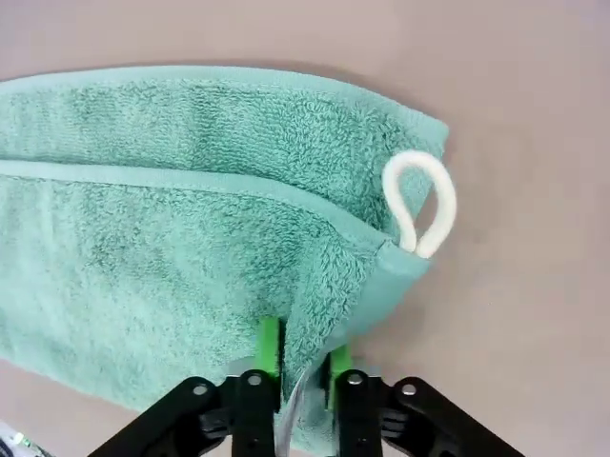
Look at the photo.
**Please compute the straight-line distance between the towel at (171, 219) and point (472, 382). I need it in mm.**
177 millimetres

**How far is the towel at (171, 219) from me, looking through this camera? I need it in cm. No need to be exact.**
14 centimetres

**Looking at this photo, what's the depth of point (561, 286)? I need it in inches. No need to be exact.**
6 inches

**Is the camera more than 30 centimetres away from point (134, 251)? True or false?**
false

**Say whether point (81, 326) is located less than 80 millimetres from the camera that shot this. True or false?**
false

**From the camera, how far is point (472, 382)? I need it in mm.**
168 millimetres

